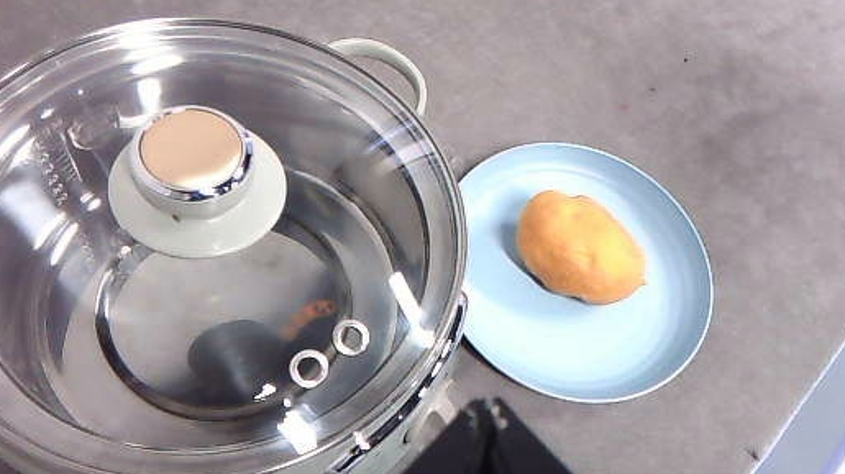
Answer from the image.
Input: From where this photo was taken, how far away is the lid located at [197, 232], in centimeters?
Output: 31.1cm from the camera.
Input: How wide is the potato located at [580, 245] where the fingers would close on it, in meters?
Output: Something like 0.094m.
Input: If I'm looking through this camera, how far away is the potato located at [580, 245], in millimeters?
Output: 492mm.
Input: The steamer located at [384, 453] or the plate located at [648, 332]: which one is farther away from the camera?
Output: The plate, it's more distant.
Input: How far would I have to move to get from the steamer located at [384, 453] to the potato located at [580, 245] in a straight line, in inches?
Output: They're about 7.8in apart.
